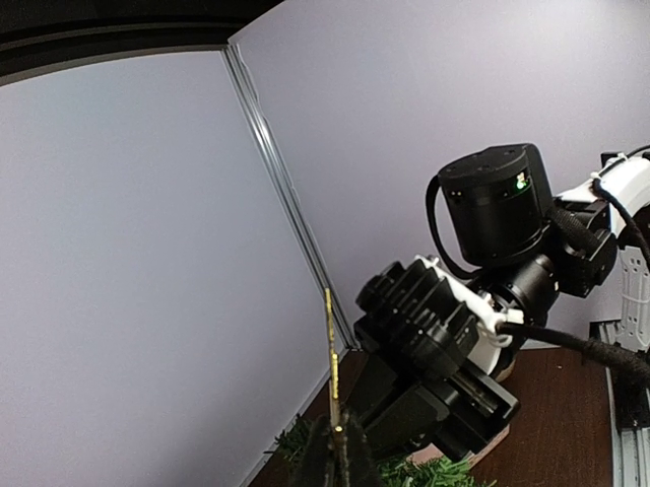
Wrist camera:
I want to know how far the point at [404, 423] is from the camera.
Approximately 14.2 cm.
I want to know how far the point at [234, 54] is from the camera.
Approximately 77.6 cm.
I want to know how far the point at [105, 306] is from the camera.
Approximately 50.4 cm.
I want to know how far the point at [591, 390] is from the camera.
Approximately 51.3 cm.
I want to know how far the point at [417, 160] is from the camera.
Approximately 71.3 cm.
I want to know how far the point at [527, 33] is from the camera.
Approximately 48.1 cm.
